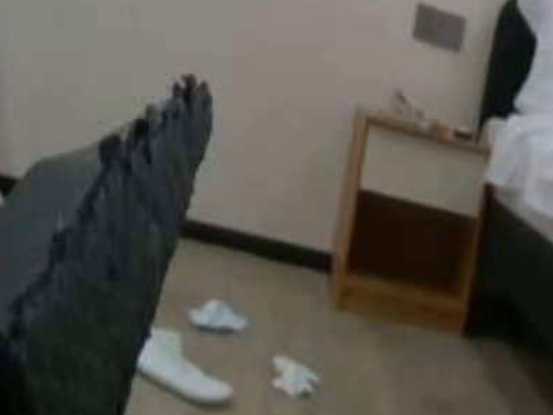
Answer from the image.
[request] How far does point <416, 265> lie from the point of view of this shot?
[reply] around 2128 mm
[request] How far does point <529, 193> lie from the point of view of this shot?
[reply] around 1606 mm
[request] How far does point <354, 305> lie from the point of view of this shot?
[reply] around 2074 mm
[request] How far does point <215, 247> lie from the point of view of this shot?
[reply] around 2329 mm
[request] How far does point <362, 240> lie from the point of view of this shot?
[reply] around 2123 mm
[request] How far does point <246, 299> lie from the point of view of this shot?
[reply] around 1982 mm
